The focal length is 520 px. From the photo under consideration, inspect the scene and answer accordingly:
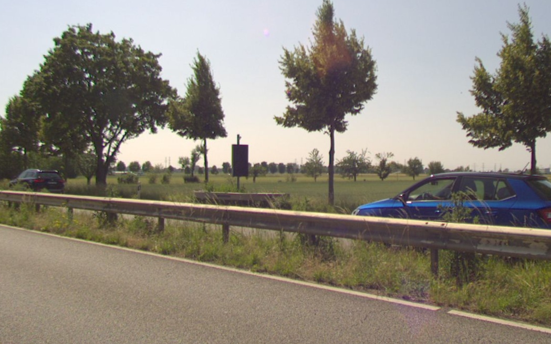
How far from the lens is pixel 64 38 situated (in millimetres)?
37775

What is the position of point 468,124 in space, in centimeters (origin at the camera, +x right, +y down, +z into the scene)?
(755, -180, 1998)

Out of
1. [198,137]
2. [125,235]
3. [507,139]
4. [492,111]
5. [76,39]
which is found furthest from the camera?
[76,39]

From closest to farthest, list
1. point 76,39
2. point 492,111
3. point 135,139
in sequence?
point 492,111 < point 76,39 < point 135,139

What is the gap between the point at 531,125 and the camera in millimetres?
19516

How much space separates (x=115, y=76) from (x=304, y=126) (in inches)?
641

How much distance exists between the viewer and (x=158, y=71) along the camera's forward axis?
39989 mm

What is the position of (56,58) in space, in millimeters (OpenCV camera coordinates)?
(-15122, -7719, 37204)

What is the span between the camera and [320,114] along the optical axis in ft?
83.5

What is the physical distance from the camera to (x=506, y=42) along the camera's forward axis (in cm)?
2032

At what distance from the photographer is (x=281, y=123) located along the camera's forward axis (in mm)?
26801

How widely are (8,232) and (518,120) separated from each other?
1804 cm

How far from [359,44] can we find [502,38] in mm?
7621

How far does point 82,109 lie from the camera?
34954 millimetres

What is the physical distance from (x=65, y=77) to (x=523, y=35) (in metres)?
29.0

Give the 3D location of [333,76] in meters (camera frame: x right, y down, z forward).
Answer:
(2.83, -4.53, 25.22)

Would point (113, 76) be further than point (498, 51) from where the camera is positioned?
Yes

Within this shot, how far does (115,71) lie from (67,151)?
15938 millimetres

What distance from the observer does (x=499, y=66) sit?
62.4 ft

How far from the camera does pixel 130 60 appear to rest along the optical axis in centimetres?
3804

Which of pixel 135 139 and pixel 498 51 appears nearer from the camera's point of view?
pixel 498 51

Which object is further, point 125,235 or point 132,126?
point 132,126

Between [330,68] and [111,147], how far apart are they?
71.1 ft
